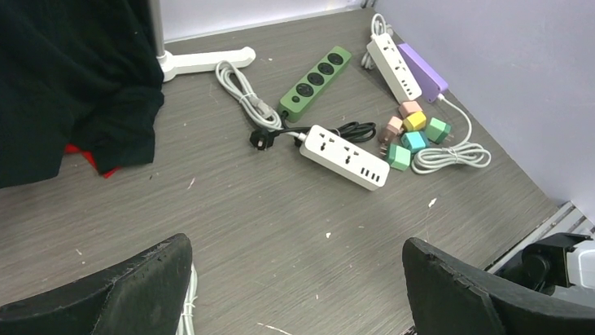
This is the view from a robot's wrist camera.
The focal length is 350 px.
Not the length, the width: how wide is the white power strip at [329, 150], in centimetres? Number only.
5.6
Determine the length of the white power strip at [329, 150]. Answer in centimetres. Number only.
16.2
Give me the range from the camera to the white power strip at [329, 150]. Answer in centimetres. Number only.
60.0
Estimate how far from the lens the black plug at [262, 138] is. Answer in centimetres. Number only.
62.1
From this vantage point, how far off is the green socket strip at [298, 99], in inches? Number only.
27.2
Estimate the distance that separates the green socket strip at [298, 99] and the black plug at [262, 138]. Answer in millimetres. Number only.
128
